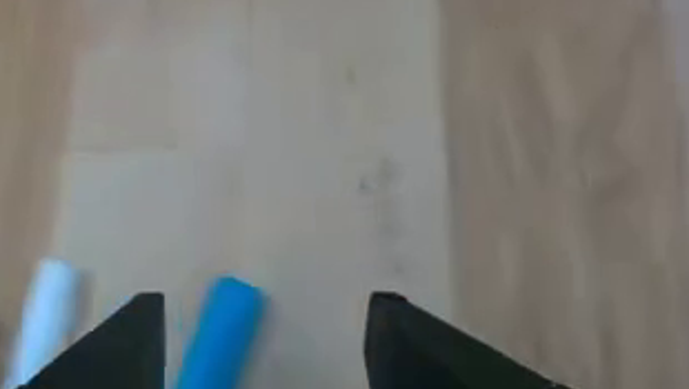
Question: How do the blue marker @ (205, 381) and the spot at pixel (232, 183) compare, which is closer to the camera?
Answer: the blue marker @ (205, 381)

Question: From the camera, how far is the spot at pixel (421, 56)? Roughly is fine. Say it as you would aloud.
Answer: seventeen centimetres

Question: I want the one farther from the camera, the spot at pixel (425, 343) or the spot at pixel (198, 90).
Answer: the spot at pixel (198, 90)

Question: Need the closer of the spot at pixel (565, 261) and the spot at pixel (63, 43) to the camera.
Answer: the spot at pixel (565, 261)

